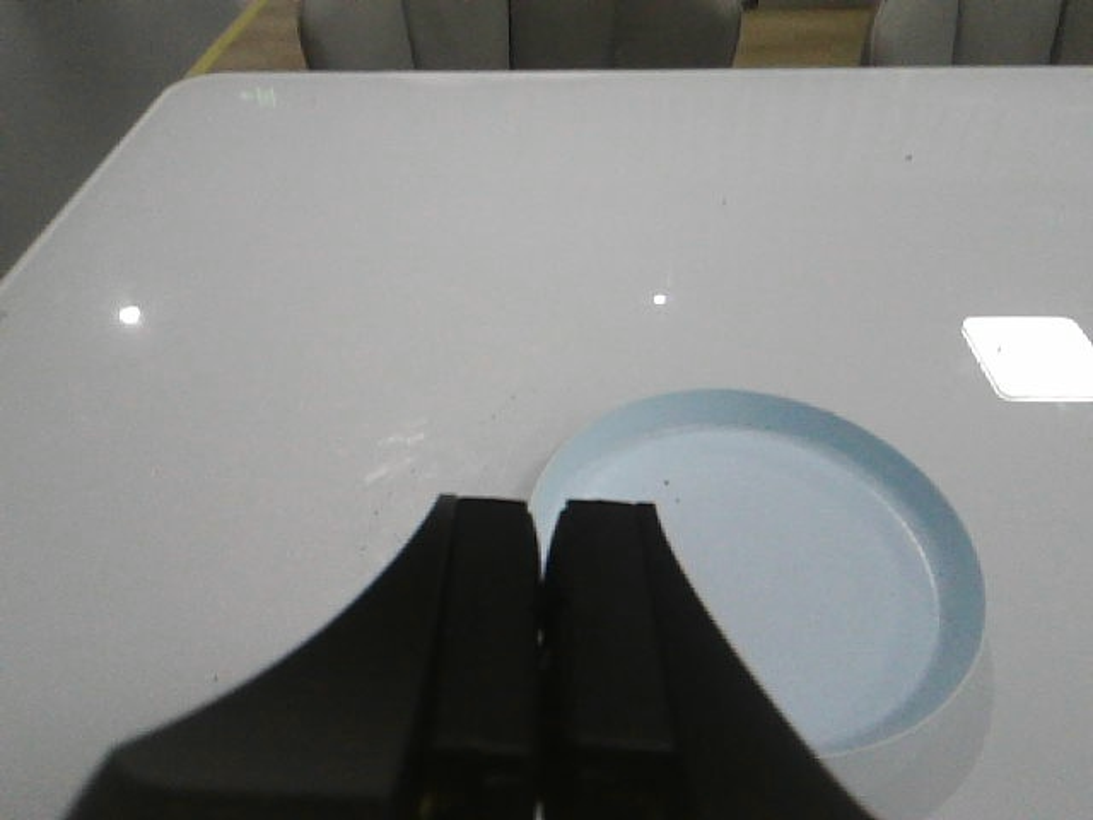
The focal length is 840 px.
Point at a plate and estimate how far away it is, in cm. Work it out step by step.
Location: (829, 559)
Edge pixels: (609, 413), (962, 680)
Size in the image = √((962 − 609)² + (680 − 413)²) = 443 px
Real size ≈ 18.8 cm
Distance = focal length × real size ÷ size in the image = 840 × 18.8 ÷ 443 = 35.6 cm
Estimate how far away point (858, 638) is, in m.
0.338
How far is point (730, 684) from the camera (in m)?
0.079
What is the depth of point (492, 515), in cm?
10.8
